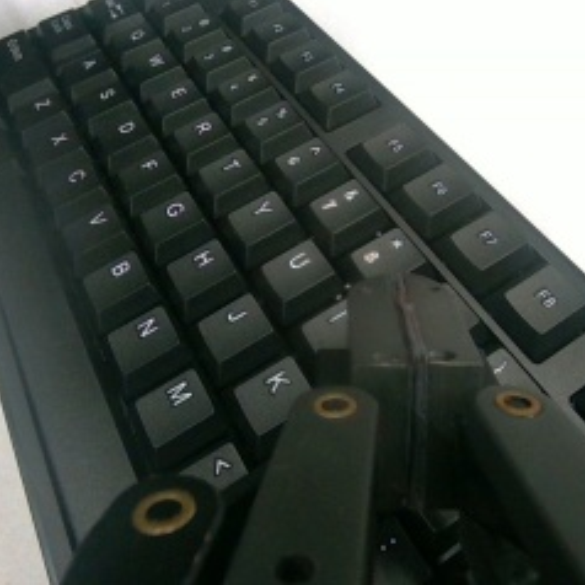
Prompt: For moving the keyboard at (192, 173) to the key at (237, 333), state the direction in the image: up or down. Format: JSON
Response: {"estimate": "down"}

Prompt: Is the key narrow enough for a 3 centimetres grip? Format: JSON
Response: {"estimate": true}

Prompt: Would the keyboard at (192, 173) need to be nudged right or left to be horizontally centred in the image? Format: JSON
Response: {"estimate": "right"}

